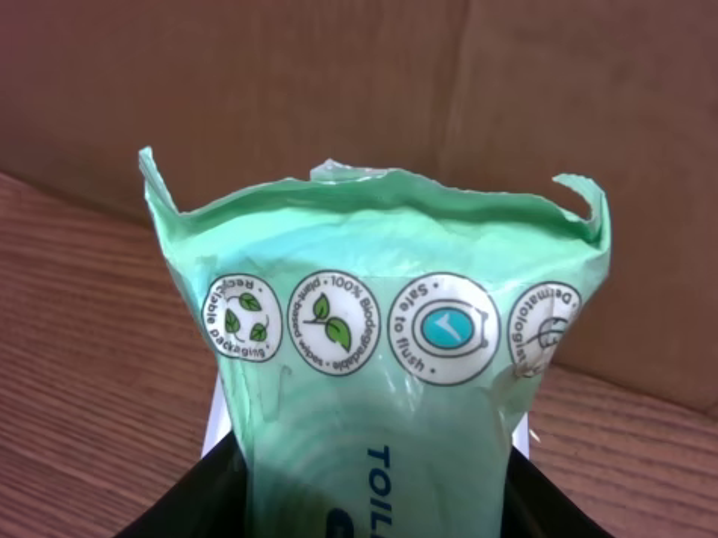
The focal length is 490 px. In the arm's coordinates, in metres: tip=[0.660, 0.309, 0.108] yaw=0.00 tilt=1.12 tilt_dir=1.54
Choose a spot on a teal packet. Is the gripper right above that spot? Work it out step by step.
Teal packet: at (386, 289)
Spot straight below the gripper: (378, 449)
Offset right in the picture ≈ -0.002 m
Offset up in the picture ≈ 0.006 m
Picture right, in the arm's axes = (cos(yaw), sin(yaw)) = (cos(0.00), sin(0.00)) = (1.000, 0.000)
Picture up, in the arm's axes = (-sin(yaw), cos(yaw)) = (0.000, 1.000)
Move = offset right × picture right + offset up × picture up = -0.002 × (1.000, 0.000) + 0.006 × (0.000, 1.000) = (-0.002, 0.006) m
Goal = tip + move = (0.660, 0.309) + (-0.002, 0.006) = (0.658, 0.315) m
Distance to move = √((-0.002)² + 0.006²) = 0.006 m
Lined up (within 0.02 m)? 0.006 < 0.02, so yes
